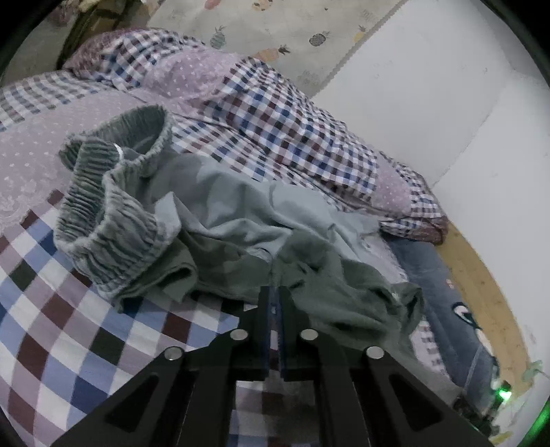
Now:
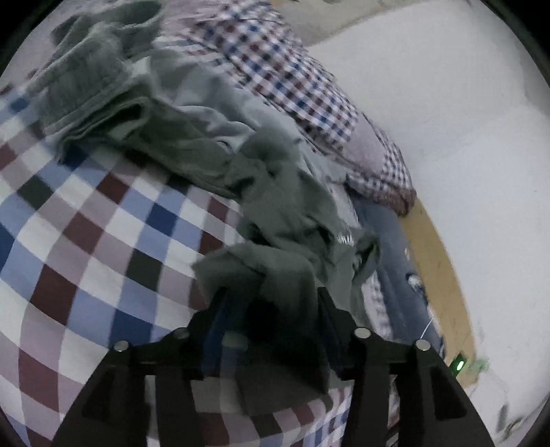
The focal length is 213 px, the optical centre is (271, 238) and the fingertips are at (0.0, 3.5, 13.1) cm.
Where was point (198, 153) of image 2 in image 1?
[244, 272]
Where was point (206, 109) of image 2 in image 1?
[240, 220]
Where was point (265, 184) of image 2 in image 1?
[312, 281]
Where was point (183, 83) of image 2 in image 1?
[211, 196]
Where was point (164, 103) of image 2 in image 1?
[200, 232]
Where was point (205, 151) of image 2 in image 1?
[250, 268]
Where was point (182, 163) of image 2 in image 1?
[232, 286]
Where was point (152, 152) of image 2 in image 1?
[203, 287]
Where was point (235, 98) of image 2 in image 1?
[264, 200]
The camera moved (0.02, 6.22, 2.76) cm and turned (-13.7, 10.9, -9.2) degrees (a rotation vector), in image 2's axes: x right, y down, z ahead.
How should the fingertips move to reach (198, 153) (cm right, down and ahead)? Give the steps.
Match in image 1: (244, 272)
Lens distortion: too large to triangulate
Depth by eye ≈ 19.6 cm
Right of the camera ≈ -7.4 cm
Down from the camera ≈ -8.8 cm
From the fingertips = (right, down, depth) - fingertips = (-7.4, -8.8, 19.6) - (0.0, 3.5, 13.1) = (-7.4, -12.3, 6.5) cm
Would closing now pinch that exact spot? no
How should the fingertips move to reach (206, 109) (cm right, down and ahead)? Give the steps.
Match in image 1: (240, 220)
Lens distortion: too large to triangulate
Depth by eye ≈ 20.6 cm
Right of the camera ≈ -7.5 cm
Down from the camera ≈ -15.1 cm
From the fingertips = (right, down, depth) - fingertips = (-7.5, -15.1, 20.6) - (0.0, 3.5, 13.1) = (-7.5, -18.6, 7.5) cm
Would closing now pinch that exact spot? no
